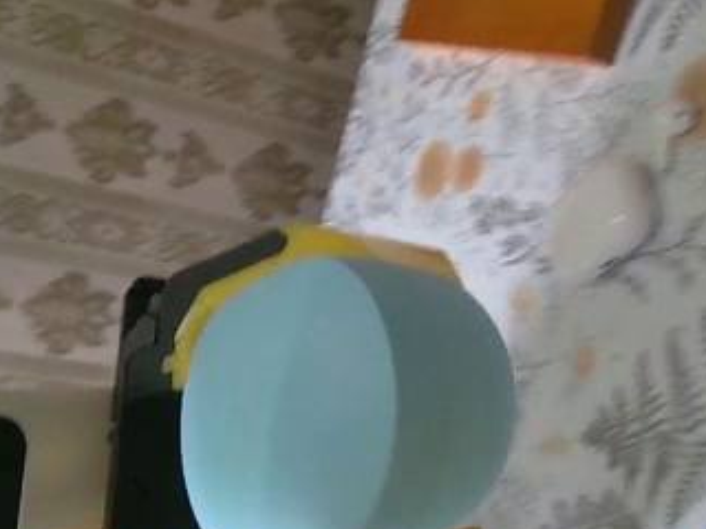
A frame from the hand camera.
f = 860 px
**Question:** What's the depth to the spot at pixel x=199, y=402?
**Answer:** 13.3 cm

**Question:** What's the distance from my viewpoint to the spot at pixel x=698, y=437?
**Answer:** 33.6 cm

**Question:** camera to the spot at pixel x=312, y=499 longer than camera to the spot at pixel x=157, y=221? Answer yes or no.
**Answer:** no

**Question:** In terms of depth, which comes first from the camera: the spot at pixel x=475, y=188 or the spot at pixel x=305, y=133?
**Answer:** the spot at pixel x=475, y=188

**Question:** If I'm looking through this camera, how far away is the spot at pixel x=87, y=67?
**Answer:** 67.3 cm

